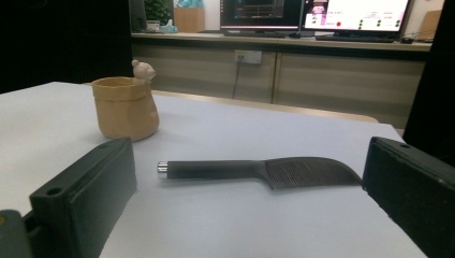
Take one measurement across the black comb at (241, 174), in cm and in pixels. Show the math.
Actual size ~ 21.1 cm
Edge pixels: (159, 177), (352, 170)
Size in pixels = sqrt((352 - 159)**2 + (177 - 170)**2) = 193 px
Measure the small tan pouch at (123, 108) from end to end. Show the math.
Actual size ~ 7.9 cm
Edge pixels: (96, 113), (154, 103)
Size in pixels = sqrt((154 - 96)**2 + (113 - 103)**2) = 59 px
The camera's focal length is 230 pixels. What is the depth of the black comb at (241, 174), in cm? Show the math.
Distance = focal length * actual size / size in pixels = 230 * 21.1 / 193 = 25.1 cm
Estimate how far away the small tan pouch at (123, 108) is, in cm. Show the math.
Distance = focal length * actual size / size in pixels = 230 * 7.9 / 59 = 30.8 cm
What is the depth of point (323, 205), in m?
0.215
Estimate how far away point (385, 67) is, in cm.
124.5
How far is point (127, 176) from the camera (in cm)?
8.4
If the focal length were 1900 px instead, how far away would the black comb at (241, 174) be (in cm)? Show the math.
Distance = focal length * actual size / size in pixels = 1900 * 21.1 / 193 = 207.7 cm
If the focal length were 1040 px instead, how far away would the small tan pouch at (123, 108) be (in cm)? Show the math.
Distance = focal length * actual size / size in pixels = 1040 * 7.9 / 59 = 139.3 cm
